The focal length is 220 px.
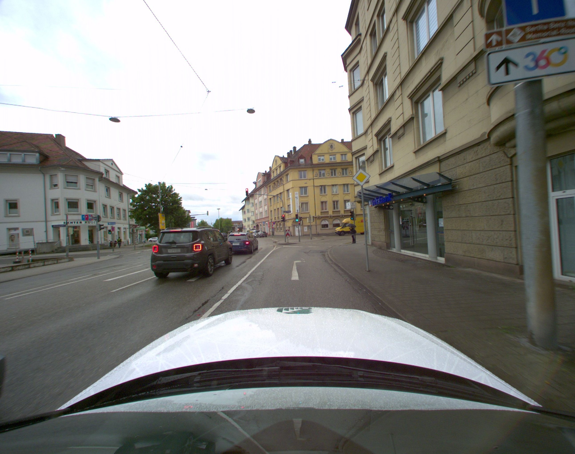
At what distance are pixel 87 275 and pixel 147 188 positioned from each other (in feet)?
101

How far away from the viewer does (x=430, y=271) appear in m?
6.21

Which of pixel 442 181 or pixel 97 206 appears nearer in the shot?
pixel 442 181

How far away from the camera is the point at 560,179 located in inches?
185

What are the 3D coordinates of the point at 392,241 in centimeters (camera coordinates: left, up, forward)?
(-570, -85, 1221)

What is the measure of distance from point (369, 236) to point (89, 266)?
17855 millimetres

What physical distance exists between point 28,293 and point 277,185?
46836mm

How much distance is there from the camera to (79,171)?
2916 cm

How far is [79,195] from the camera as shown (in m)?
29.1

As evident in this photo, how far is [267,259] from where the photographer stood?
1083 cm

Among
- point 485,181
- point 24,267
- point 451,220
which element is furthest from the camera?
point 24,267

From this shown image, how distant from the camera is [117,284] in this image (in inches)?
253

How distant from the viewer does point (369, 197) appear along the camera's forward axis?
10.9 m

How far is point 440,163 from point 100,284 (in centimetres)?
1168

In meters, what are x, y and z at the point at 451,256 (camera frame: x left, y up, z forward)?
(-5.27, -1.00, 7.07)

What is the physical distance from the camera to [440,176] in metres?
6.54

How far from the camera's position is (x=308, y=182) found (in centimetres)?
4295

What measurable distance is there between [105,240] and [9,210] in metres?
10.5

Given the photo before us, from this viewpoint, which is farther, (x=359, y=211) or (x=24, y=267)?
(x=359, y=211)

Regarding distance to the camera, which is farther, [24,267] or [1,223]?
[1,223]

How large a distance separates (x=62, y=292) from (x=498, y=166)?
11956mm

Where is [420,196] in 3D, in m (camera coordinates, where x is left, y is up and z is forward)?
(-4.98, 1.10, 8.33)

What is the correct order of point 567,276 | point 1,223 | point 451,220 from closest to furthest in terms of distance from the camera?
point 567,276 → point 451,220 → point 1,223
